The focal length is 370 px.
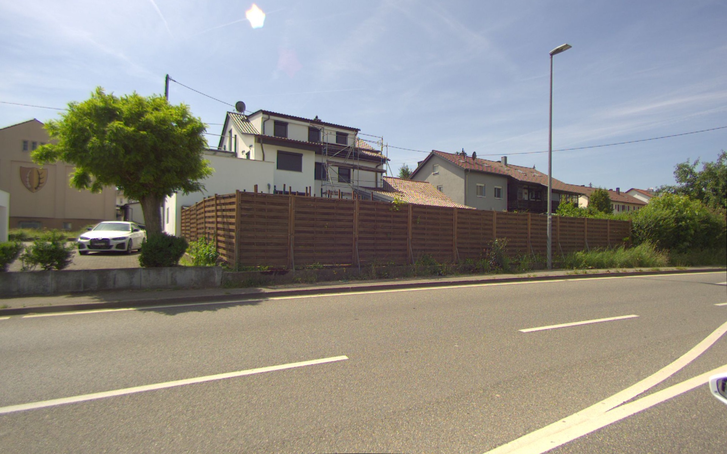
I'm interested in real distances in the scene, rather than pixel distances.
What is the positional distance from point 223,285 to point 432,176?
35097 mm

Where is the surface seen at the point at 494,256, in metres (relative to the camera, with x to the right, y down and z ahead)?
(4.38, 0.89, 12.75)

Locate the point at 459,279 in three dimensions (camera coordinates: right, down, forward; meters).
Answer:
(2.57, 1.33, 10.34)

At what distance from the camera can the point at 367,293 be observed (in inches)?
333

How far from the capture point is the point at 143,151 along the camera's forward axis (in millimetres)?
8099

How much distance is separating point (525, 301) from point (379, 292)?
10.2 ft

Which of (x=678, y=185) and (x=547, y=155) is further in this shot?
(x=678, y=185)

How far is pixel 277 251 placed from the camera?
373 inches

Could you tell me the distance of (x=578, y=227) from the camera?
16064 millimetres

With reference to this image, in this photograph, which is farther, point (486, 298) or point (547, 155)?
point (547, 155)

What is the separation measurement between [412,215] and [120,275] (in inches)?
305

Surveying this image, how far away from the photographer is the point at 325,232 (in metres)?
10.1

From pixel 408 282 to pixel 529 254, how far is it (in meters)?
6.85

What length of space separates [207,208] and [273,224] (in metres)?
3.24

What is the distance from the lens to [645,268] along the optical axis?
14213 millimetres

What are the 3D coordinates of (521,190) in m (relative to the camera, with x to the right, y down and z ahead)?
(17.85, -4.40, 42.85)

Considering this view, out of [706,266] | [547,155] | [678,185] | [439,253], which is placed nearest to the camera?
[439,253]

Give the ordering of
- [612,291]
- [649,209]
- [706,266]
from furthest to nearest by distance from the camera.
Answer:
[649,209] → [706,266] → [612,291]

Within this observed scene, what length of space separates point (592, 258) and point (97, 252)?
66.4ft

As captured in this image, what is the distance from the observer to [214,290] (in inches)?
301

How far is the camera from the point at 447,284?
984 centimetres

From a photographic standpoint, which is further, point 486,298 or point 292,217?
point 292,217

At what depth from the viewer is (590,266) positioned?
13.5 m
